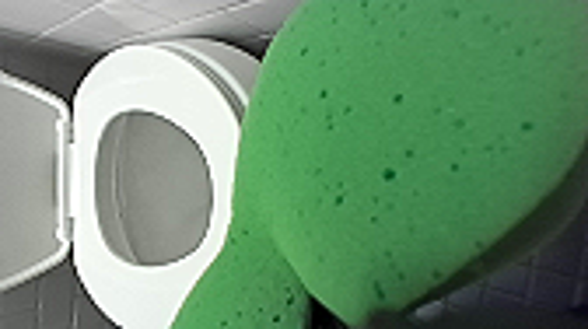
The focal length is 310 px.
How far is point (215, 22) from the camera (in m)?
0.367
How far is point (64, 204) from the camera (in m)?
0.516
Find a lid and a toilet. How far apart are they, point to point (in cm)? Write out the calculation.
Lid: pixel (33, 110), depth ~ 50.6 cm
Toilet: pixel (117, 173), depth ~ 53.9 cm
Difference across the image ~ 16.2 cm
Depth difference = 53.9 - 50.6 = 3.3 cm
Distance = sqrt(difference across the image**2 + depth difference**2) = sqrt(16.2**2 + 3.3**2) = 16.5 cm
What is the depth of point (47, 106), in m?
0.515
